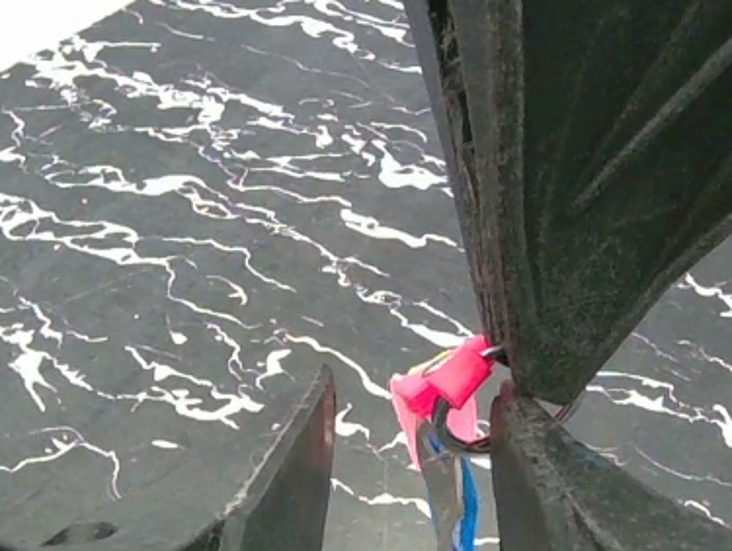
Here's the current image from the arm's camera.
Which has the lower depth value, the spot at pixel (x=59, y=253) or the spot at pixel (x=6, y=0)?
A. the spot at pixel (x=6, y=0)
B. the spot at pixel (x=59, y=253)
B.
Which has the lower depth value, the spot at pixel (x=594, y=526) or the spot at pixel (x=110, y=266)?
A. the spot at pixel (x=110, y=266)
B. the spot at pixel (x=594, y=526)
B.
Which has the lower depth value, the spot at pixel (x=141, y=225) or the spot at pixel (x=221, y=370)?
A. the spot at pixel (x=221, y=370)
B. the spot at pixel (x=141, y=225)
A.
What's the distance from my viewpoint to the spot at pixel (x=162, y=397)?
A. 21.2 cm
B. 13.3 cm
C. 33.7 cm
C.
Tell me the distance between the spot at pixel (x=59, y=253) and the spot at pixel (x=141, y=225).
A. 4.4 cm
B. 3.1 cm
A.
